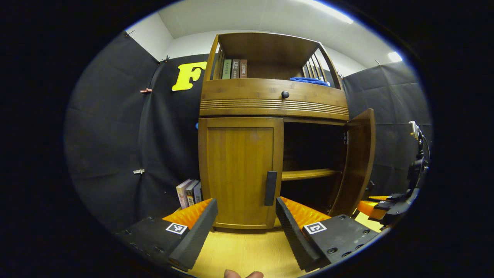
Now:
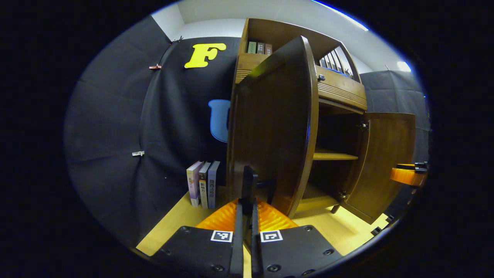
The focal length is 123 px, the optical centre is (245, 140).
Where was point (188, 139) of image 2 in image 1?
[180, 158]
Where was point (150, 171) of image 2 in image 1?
[150, 187]
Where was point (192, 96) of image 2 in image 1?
[181, 118]
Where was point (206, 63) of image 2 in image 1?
[191, 85]
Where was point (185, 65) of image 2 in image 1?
[172, 88]
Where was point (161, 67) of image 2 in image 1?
[152, 90]
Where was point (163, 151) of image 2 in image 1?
[160, 169]
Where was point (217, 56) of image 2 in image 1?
[200, 76]
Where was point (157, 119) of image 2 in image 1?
[153, 140]
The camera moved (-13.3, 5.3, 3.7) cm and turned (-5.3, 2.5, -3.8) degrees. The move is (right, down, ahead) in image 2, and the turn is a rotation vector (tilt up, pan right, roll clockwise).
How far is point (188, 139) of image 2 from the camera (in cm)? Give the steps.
In image 1: (180, 158)
Lens distortion: too large to triangulate
Depth ≈ 76.9 cm
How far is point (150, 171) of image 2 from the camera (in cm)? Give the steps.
In image 1: (150, 187)
Lens distortion: too large to triangulate
Depth ≈ 71.4 cm
